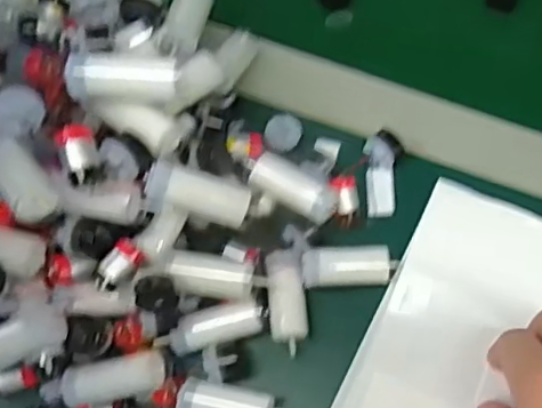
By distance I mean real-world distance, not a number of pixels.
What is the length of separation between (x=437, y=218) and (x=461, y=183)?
1.11 inches

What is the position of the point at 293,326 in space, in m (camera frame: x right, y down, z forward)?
(0.015, 0.069, 0.364)

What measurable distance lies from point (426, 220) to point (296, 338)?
10.2 cm

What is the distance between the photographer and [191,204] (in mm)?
342

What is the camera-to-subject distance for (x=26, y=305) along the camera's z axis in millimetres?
364

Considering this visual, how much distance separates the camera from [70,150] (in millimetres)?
326

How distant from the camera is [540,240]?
34.9 cm

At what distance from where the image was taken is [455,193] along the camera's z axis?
374 millimetres

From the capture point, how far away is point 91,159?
12.89 inches

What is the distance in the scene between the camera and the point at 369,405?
350 mm

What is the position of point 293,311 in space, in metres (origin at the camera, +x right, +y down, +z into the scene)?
(0.015, 0.060, 0.365)

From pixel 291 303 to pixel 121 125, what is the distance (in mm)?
126

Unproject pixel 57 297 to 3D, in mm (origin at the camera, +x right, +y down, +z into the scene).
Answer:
(-104, 49, 363)

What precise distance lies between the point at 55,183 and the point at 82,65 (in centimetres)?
5.6

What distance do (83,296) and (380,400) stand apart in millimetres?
164

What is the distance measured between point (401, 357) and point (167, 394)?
0.126 m

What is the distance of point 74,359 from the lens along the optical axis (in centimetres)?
37.7

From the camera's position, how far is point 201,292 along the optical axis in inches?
14.44
